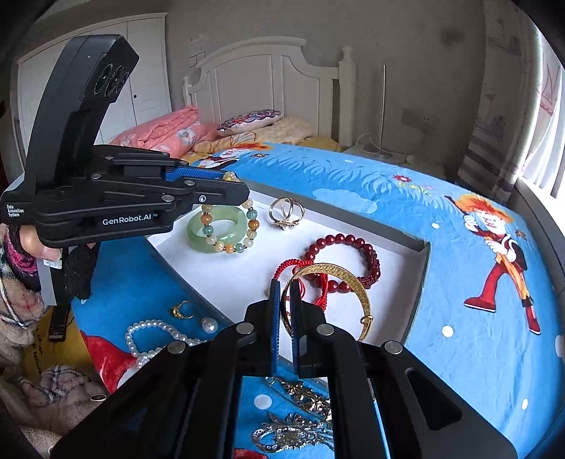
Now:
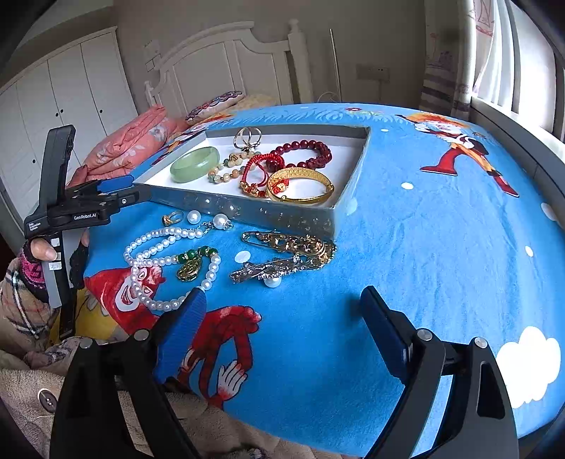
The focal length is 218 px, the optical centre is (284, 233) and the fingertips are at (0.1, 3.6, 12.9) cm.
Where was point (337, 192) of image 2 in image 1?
[377, 335]
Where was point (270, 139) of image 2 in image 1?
[312, 217]
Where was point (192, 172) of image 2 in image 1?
[213, 246]
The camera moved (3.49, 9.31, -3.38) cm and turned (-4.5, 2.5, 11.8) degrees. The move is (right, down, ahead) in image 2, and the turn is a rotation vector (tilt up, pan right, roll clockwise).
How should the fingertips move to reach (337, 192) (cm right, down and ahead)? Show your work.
In image 1: (377, 335)
Lens distortion: too large to triangulate
Depth ≈ 19.3 cm
Right of the camera ≈ 4.9 cm
Down from the camera ≈ -3.8 cm
Offset = (right, down, depth) − fingertips = (4.9, -3.8, 19.3) − (0.1, 3.6, 12.9) = (4.8, -7.4, 6.4) cm
Is that point where the fingertips would close? no
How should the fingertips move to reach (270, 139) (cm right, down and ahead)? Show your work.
In image 1: (312, 217)
Lens distortion: too large to triangulate
Depth ≈ 30.7 cm
Right of the camera ≈ -2.0 cm
Down from the camera ≈ -14.2 cm
Offset = (right, down, depth) − fingertips = (-2.0, -14.2, 30.7) − (0.1, 3.6, 12.9) = (-2.1, -17.8, 17.8) cm
Is that point where the fingertips would close? no
